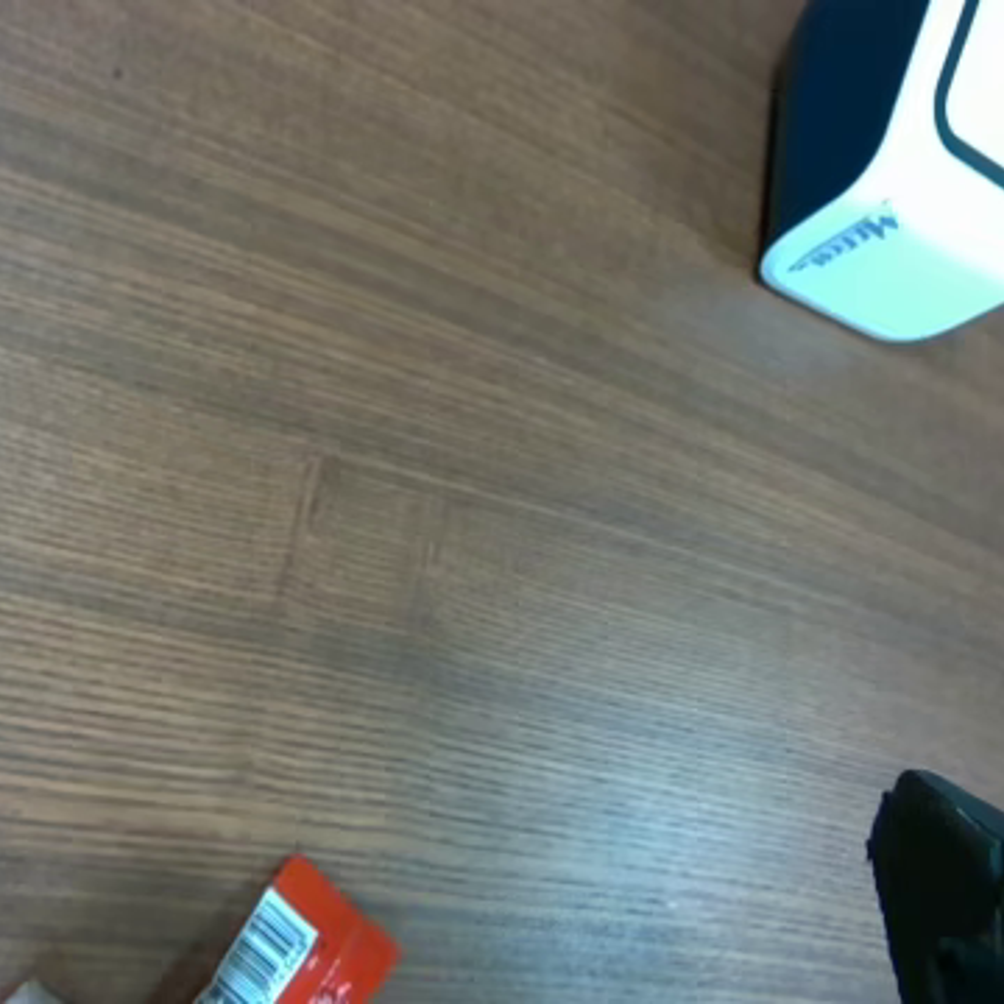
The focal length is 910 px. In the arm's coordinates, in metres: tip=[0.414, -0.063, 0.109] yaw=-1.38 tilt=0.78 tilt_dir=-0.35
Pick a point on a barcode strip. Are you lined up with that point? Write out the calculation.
Barcode strip: pixel (252, 957)
Going straight down, the gripper lands at: (178, 743)
Error right in the image ≈ 0.017 m
Error up in the image ≈ -0.045 m
Image right, in the arm's axes = (cos(yaw), sin(yaw)) = (cos(-1.38), sin(-1.38)) = (0.190, -0.982)
Image up, in the arm's axes = (-sin(yaw), cos(yaw)) = (0.982, 0.190)
Move = error right × image right + error up × image up = 0.017 × (0.190, -0.982) + (-0.045) × (0.982, 0.190) = (-0.041, -0.025) m
New position = tip + move = (0.414, -0.063) + (-0.041, -0.025) = (0.373, -0.088) m
Length of the move = √((-0.041)² + (-0.025)²) = 0.048 m
Lined up (within 0.02 m)? 0.048 ≥ 0.02, so no
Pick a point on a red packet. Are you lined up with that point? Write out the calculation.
Red packet: pixel (313, 957)
Going straight down, the gripper lands at: (178, 743)
Error right in the image ≈ 0.031 m
Error up in the image ≈ -0.047 m
Image right, in the arm's axes = (cos(yaw), sin(yaw)) = (cos(-1.38), sin(-1.38)) = (0.190, -0.982)
Image up, in the arm's axes = (-sin(yaw), cos(yaw)) = (0.982, 0.190)
Move = error right × image right + error up × image up = 0.031 × (0.190, -0.982) + (-0.047) × (0.982, 0.190) = (-0.040, -0.039) m
New position = tip + move = (0.414, -0.063) + (-0.040, -0.039) = (0.374, -0.102) m
Length of the move = √((-0.040)² + (-0.039)²) = 0.056 m
Lined up (within 0.02 m)? 0.056 ≥ 0.02, so no
